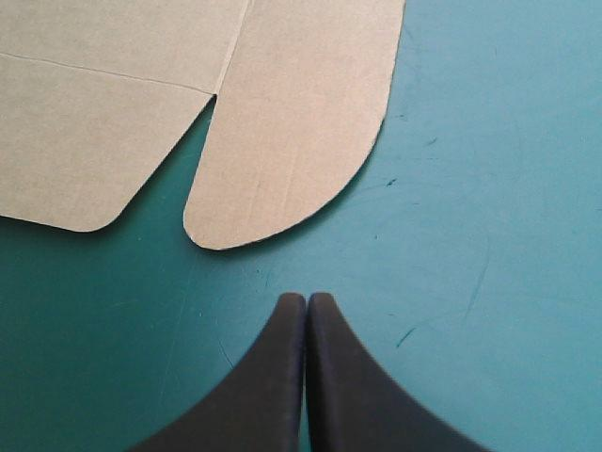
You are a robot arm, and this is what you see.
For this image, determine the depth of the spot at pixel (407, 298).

About 21.5 centimetres.

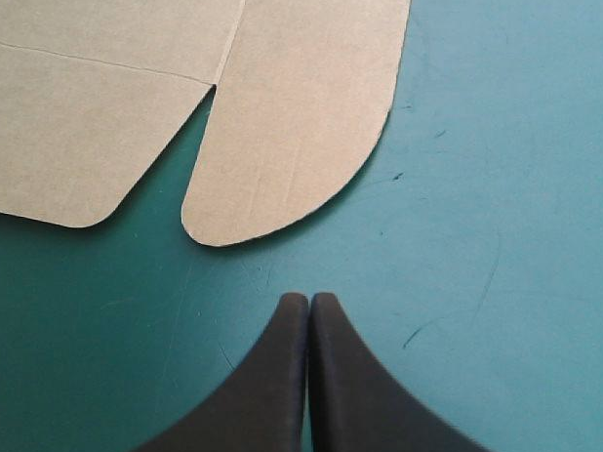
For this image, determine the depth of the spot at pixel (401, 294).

About 20.9 centimetres.

